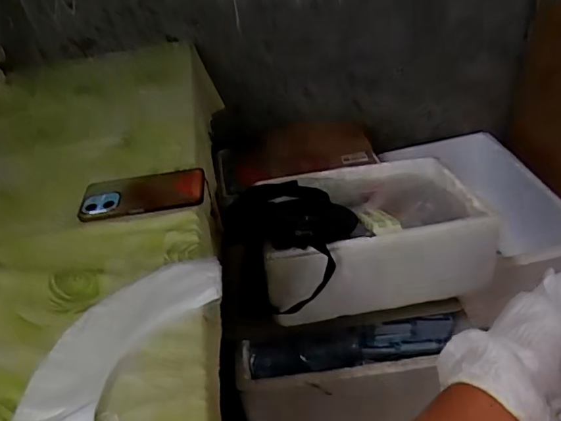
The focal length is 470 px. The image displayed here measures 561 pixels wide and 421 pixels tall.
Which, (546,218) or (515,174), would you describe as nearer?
(546,218)

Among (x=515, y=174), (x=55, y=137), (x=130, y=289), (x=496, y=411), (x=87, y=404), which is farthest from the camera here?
(x=515, y=174)

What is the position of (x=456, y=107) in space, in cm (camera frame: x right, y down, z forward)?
(59.3, -34.7, 158.3)

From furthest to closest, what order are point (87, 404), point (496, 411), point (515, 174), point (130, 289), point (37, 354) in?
1. point (515, 174)
2. point (130, 289)
3. point (37, 354)
4. point (87, 404)
5. point (496, 411)

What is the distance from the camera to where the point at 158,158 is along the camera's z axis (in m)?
0.705

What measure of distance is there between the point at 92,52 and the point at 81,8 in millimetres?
99

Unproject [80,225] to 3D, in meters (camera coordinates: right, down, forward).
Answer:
(-0.249, 0.019, 0.577)

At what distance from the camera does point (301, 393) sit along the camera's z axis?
0.826 m

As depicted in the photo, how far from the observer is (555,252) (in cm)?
104.6

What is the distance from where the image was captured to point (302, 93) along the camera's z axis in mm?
1332

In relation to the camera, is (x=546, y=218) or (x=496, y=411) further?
(x=546, y=218)

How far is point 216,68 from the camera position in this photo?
112.6 cm

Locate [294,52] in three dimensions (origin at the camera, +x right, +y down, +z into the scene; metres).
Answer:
(0.034, -0.374, 1.104)

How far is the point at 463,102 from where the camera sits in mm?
1558

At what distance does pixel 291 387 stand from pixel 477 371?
1.766 feet

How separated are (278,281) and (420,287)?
0.885 feet

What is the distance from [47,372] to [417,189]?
0.764 m

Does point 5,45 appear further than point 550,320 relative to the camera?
Yes

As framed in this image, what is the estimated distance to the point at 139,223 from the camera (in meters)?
0.572

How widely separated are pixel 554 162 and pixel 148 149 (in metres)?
1.029

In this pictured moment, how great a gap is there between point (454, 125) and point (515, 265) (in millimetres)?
681

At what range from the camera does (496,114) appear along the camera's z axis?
1.672m

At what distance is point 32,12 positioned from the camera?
93.0 centimetres
